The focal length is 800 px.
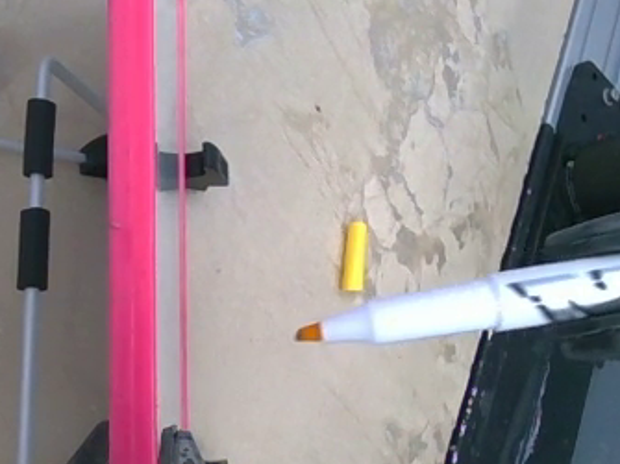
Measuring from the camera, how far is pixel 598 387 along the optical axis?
622mm

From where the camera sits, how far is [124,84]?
0.346ft

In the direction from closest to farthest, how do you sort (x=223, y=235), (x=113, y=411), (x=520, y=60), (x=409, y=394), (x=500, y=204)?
1. (x=113, y=411)
2. (x=223, y=235)
3. (x=409, y=394)
4. (x=500, y=204)
5. (x=520, y=60)

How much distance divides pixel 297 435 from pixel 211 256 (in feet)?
0.364

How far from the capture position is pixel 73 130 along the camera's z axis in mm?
374

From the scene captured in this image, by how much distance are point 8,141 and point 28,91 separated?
0.028 metres

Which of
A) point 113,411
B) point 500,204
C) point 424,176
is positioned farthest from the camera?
point 500,204

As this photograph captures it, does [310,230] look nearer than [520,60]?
Yes

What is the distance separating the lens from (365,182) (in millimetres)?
501

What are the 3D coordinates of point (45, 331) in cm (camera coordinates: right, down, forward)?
(-12.1, 4.5, 34.8)

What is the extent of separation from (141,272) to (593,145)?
565mm

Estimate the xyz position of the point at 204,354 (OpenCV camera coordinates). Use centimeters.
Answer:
(-5.5, 6.3, 40.4)

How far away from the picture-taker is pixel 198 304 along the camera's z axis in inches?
16.00

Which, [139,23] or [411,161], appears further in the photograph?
[411,161]

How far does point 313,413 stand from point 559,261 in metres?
0.318

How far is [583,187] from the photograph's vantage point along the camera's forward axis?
60.5 centimetres

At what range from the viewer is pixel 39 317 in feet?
1.127

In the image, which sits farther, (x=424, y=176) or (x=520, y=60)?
(x=520, y=60)

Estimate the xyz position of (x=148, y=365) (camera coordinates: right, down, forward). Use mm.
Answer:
(-21, 17, 102)

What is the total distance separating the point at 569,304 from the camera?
13.7 centimetres

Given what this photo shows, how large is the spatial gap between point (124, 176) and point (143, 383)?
2.7 cm

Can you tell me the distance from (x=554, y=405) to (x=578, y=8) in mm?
320

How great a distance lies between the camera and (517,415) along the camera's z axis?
1.831 feet
